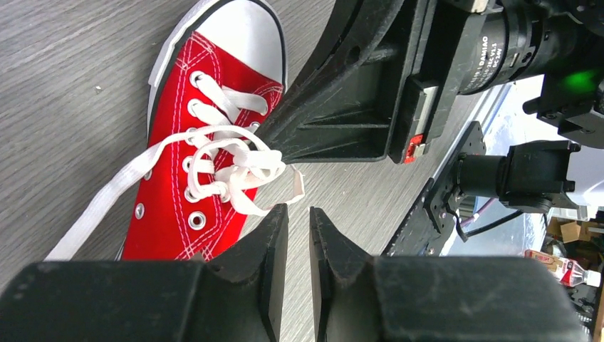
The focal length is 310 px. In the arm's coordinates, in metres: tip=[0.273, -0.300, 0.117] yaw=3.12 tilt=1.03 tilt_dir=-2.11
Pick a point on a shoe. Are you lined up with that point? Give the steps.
Shoe: at (219, 74)
Going straight down, the gripper lands at: (256, 202)
Offset right in the picture: about -0.015 m
Offset up in the picture: about 0.074 m
Picture right, in the arm's axes = (cos(yaw), sin(yaw)) = (cos(3.12), sin(3.12)) = (-1.000, 0.022)
Picture up, in the arm's axes = (-sin(yaw), cos(yaw)) = (-0.022, -1.000)
Move = offset right * picture right + offset up * picture up = -0.015 * (-1.000, 0.022) + 0.074 * (-0.022, -1.000) = (0.013, -0.074) m
Goal = tip + move = (0.273, -0.300) + (0.013, -0.074) = (0.286, -0.374) m
Distance to move = sqrt(0.013^2 + (-0.074)^2) = 0.075 m
Lined up (within 0.02 m)? 0.075 >= 0.02, so no
